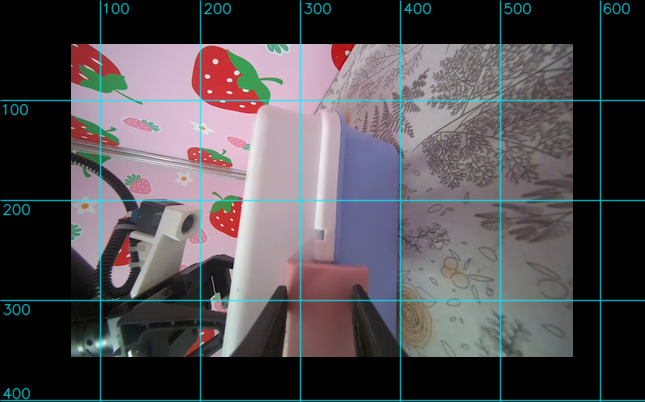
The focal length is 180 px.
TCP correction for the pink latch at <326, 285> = right by 0.4 centimetres and up by 0.7 centimetres
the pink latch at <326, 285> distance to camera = 9.2 centimetres
